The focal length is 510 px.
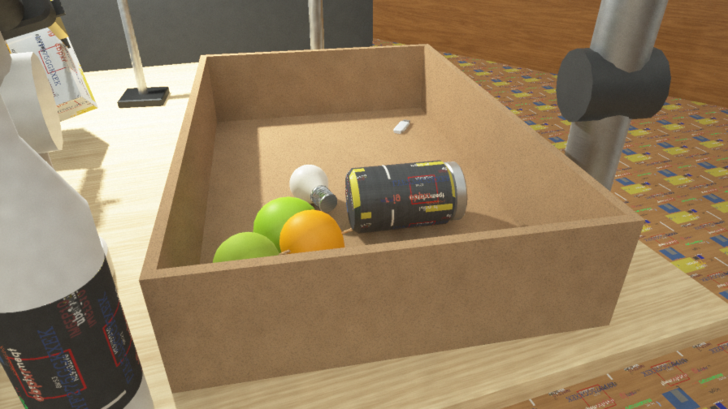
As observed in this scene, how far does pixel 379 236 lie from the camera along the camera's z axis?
607 millimetres

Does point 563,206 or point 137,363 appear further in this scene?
point 563,206

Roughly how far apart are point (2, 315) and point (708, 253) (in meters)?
2.006

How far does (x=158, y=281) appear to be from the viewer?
36.1 cm

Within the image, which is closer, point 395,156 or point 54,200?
point 54,200

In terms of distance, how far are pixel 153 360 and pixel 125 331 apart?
107 mm

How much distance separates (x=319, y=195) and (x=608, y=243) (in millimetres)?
326

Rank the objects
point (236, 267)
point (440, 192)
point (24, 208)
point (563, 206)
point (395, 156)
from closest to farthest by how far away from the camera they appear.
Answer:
point (24, 208)
point (236, 267)
point (563, 206)
point (440, 192)
point (395, 156)

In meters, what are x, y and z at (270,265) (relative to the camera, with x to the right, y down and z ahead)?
(-0.068, 0.045, 0.373)

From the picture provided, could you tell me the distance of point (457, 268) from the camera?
410mm

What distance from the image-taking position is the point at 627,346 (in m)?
0.463

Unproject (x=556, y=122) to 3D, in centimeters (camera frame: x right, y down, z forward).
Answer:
(103.7, -43.9, 273.8)

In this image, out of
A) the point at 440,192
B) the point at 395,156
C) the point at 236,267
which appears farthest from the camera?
the point at 395,156

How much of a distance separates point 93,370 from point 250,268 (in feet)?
0.388

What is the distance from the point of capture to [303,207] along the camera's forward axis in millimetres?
523

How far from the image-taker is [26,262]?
0.905 feet

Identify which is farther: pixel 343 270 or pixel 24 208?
pixel 343 270

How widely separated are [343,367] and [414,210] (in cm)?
20.6

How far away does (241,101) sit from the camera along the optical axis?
90.4cm

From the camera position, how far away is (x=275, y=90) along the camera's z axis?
0.905 meters

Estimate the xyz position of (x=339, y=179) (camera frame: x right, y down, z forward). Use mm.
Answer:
(-35, -35, 729)

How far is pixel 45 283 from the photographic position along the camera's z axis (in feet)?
0.940

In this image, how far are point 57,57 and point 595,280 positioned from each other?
0.782 meters
